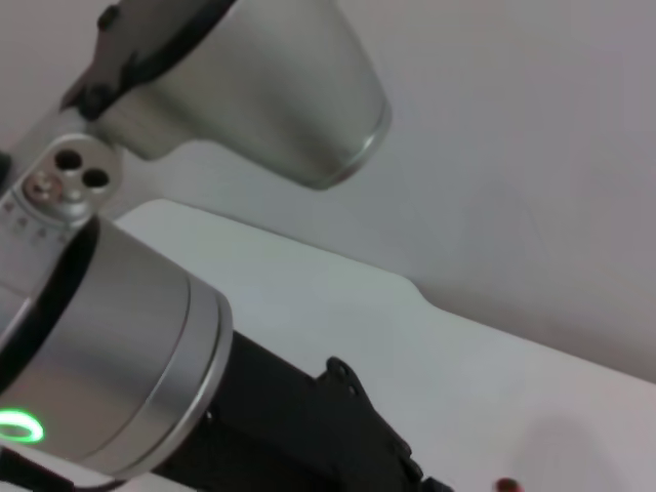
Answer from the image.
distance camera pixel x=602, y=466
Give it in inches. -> The camera is 15.1 inches from pixel x=602, y=466.
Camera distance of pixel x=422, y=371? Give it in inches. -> The depth is 18.4 inches.
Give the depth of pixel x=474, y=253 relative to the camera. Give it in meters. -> Somewhere near 0.492 meters.
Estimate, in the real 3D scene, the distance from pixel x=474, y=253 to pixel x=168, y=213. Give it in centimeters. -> Around 37.9 centimeters.
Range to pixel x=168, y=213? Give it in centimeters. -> I'd say 71.6 centimeters.
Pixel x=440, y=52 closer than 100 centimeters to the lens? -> Yes
